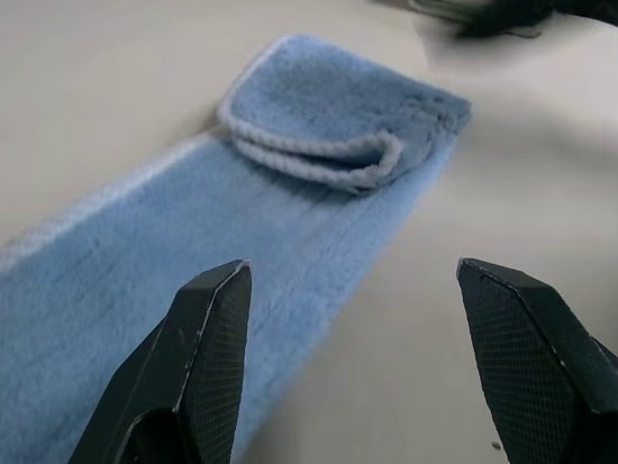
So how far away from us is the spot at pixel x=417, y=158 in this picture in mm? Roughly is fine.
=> ~228 millimeters
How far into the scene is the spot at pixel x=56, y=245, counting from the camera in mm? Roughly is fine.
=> ~166 millimeters
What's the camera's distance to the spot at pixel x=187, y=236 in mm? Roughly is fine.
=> ~177 millimeters
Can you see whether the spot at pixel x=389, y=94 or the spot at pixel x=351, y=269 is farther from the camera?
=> the spot at pixel x=389, y=94
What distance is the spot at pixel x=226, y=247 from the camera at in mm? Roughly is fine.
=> ~175 millimeters
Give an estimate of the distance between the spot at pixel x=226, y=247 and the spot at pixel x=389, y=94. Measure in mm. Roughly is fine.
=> ~133 millimeters
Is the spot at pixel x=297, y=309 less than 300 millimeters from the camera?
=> yes
